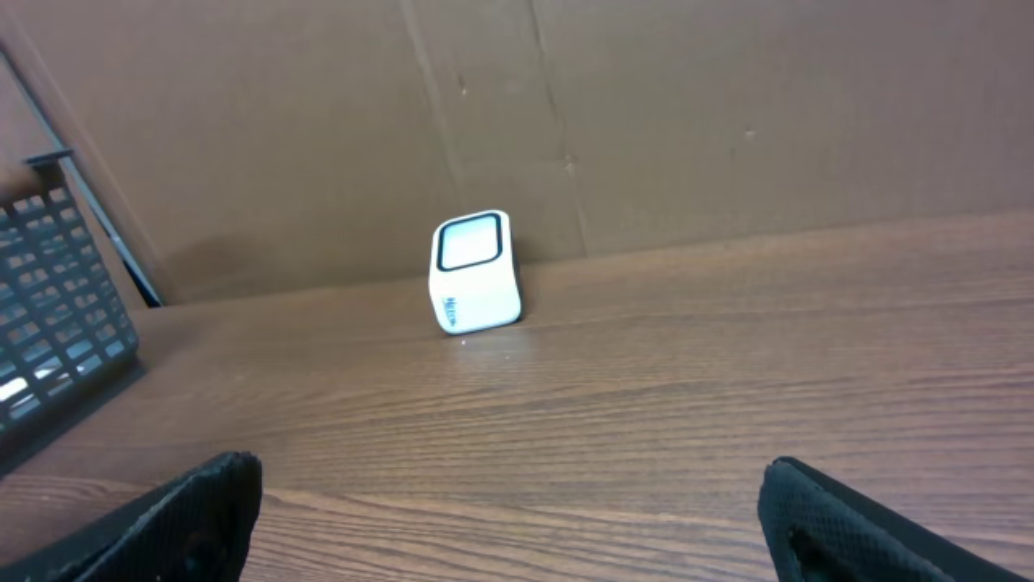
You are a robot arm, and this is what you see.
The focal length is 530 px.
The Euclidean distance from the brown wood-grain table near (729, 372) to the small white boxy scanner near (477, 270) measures 257 millimetres.
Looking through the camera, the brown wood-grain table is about 392 millimetres away.
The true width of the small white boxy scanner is 93 millimetres.
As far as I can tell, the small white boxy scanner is 534 millimetres from the camera.
